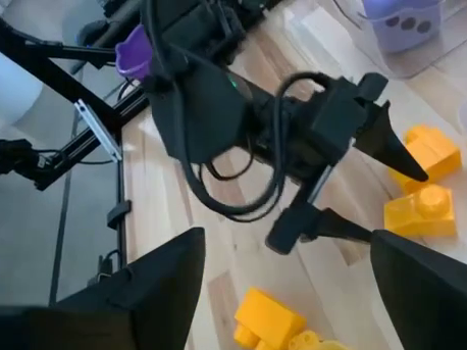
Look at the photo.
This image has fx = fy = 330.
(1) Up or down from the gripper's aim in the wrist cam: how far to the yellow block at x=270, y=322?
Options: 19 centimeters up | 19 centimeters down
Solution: 19 centimeters down
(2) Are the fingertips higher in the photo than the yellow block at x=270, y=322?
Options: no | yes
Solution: yes
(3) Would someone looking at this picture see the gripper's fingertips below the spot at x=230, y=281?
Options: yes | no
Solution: no
